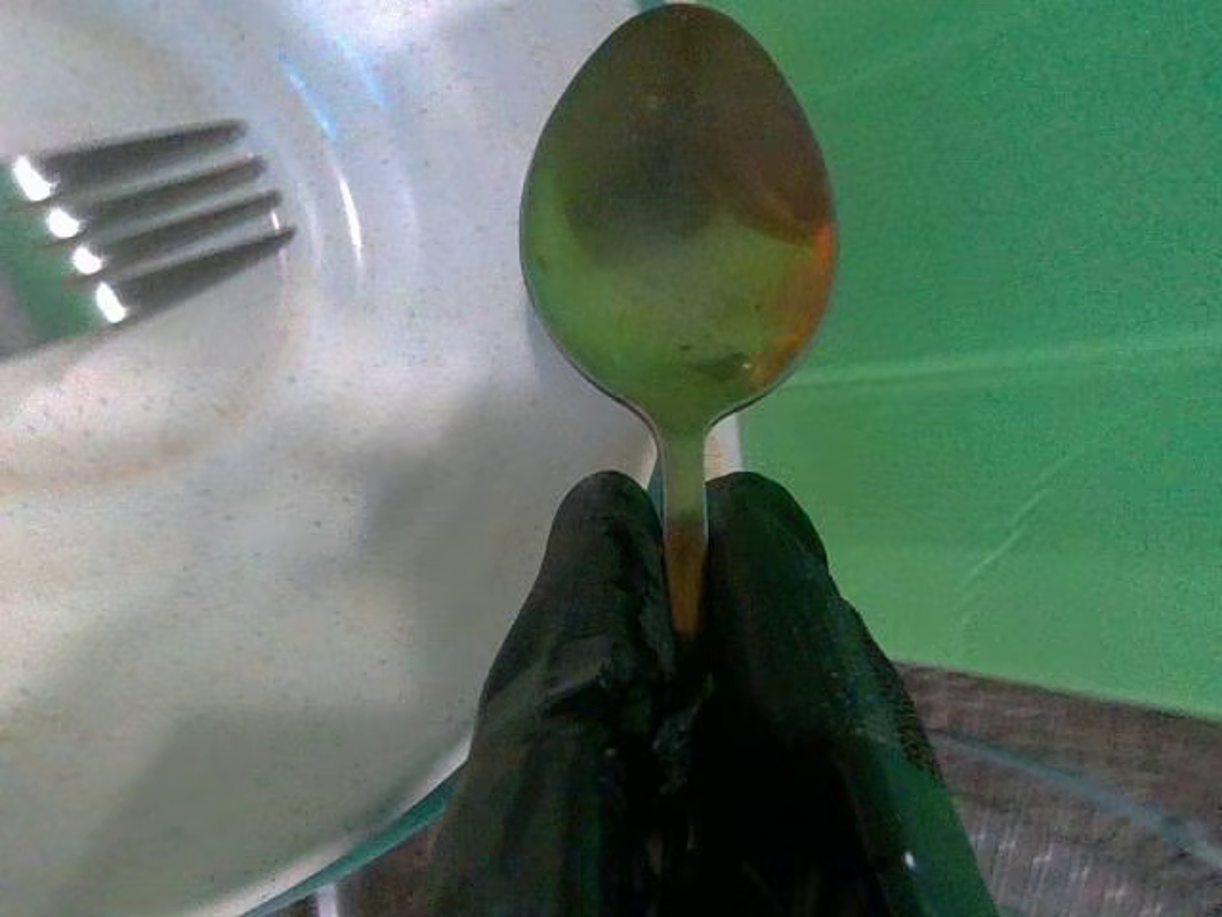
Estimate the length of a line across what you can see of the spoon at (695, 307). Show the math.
True size ≈ 4.3 cm
Opposite edges: (573, 362), (835, 246)
Size in the image = sqrt((835 - 573)^2 + (362 - 246)^2) = 287 px
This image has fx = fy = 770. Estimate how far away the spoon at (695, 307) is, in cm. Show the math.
Depth = focal length * true size / size in the image = 770 * 4.3 / 287 = 11.5 cm
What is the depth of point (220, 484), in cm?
13.0
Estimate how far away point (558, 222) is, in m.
0.12
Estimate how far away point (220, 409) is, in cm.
13.3
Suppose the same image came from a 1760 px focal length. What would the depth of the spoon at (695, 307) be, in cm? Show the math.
Depth = focal length * true size / size in the image = 1760 * 4.3 / 287 = 26.4 cm
